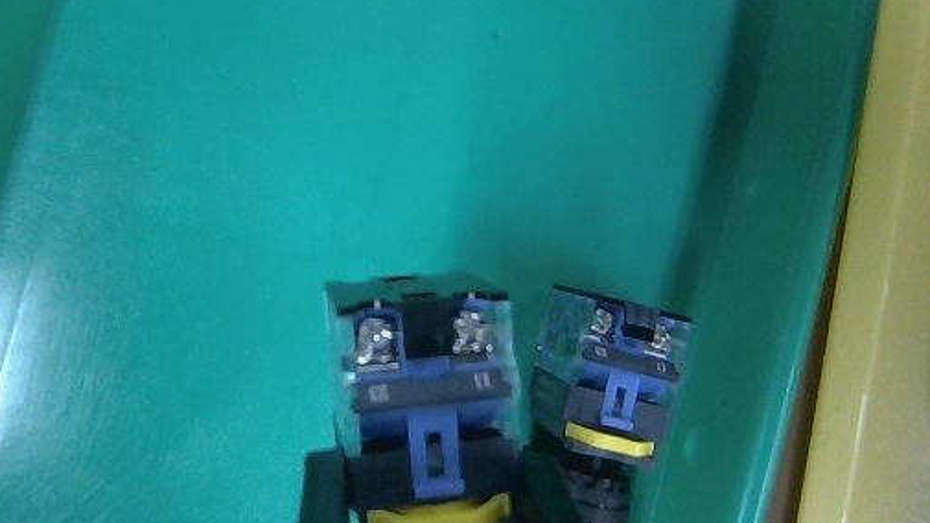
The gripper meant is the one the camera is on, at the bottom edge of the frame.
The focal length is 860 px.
- how far is the green tray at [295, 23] in front of gripper along the direction its pointing
I need it in millimeters. Number only.
= 108
- Which direction along the image's vertical axis must the gripper shift to point at the green tray?
= up
- Looking at the image, how far left or right of the fingertips is the green tray? I need it in millimeters. Number only. Use signs: + is right.
= -33
